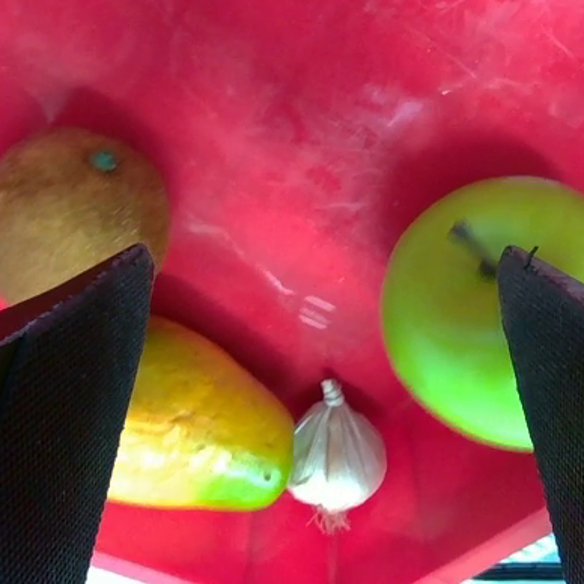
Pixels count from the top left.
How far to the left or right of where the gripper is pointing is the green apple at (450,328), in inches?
Right 1.4 inches.

